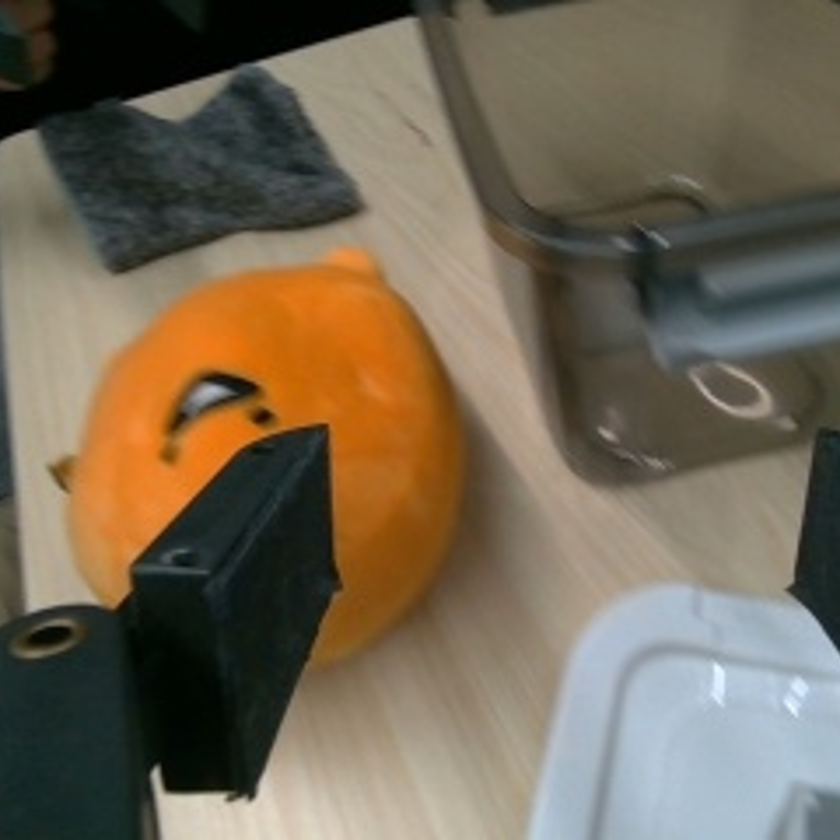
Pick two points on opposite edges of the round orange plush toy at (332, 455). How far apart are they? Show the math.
Real size ≈ 11.4 cm
Opposite edges: (100, 389), (460, 492)
Size in the image = sqrt((460 - 100)^2 + (492 - 389)^2) = 374 px
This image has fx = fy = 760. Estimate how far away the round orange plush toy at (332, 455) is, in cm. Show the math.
Distance from the camera = focal length * real size / size in the image = 760 * 11.4 / 374 = 23.2 cm
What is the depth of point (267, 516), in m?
0.077
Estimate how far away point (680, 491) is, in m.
0.290
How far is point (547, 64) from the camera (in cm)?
37.2
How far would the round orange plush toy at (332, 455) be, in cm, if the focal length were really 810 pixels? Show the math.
Distance from the camera = focal length * real size / size in the image = 810 * 11.4 / 374 = 24.7 cm
